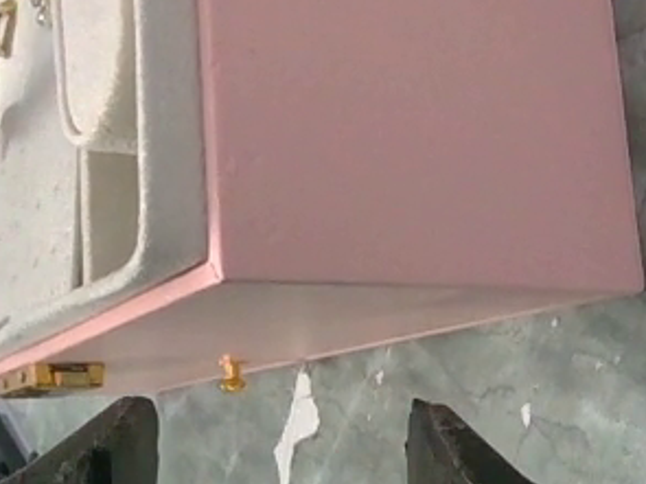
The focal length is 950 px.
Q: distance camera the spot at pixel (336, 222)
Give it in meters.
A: I'd say 0.127 meters.
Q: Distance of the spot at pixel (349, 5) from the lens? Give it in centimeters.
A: 13.5 centimeters, roughly.
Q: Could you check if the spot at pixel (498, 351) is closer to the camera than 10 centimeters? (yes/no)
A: no
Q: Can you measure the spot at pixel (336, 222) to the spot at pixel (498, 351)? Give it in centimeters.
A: Estimated: 7.5 centimeters.
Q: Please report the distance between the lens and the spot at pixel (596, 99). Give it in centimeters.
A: Its depth is about 16.0 centimeters.
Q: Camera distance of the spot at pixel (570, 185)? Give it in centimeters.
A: I'd say 15.3 centimeters.
